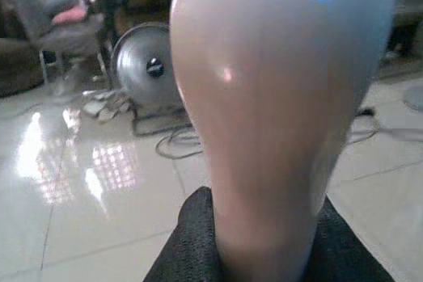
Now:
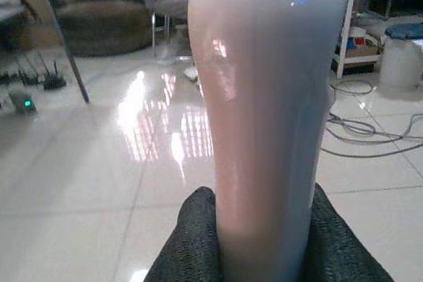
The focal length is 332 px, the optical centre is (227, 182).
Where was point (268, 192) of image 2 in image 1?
moved
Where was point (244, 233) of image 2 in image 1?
moved
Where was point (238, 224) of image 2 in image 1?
moved
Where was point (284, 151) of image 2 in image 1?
moved
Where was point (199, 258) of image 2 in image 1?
on the gripper
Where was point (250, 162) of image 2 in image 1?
moved
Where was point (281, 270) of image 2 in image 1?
on the gripper
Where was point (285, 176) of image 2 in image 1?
moved
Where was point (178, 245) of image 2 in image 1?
on the gripper
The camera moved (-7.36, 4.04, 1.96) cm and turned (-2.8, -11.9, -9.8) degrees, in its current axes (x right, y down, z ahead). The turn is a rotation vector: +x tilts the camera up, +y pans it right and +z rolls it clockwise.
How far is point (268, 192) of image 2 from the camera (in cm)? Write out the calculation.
Same point in image 1: it moved, so can't triangulate
Depth ~ 5.8 cm
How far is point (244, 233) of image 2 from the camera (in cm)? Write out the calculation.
Same point in image 1: it moved, so can't triangulate
Depth ~ 6.2 cm
